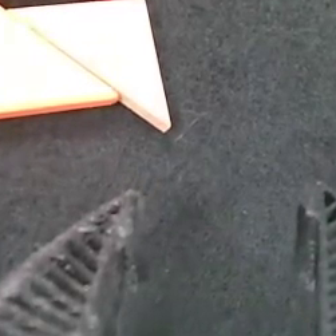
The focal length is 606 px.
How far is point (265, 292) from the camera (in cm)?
15.3
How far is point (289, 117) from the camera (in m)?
0.16
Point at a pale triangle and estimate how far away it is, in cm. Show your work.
Location: (110, 50)
Opposite edges: (89, 70), (145, 0)
Span in pixels = √((145 - 89)² + (70 - 0)²) = 90 px
Actual span ≈ 2.3 cm
Depth = focal length · actual span / span in pixels = 606 · 2.3 / 90 = 15.5 cm
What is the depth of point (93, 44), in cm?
14.7
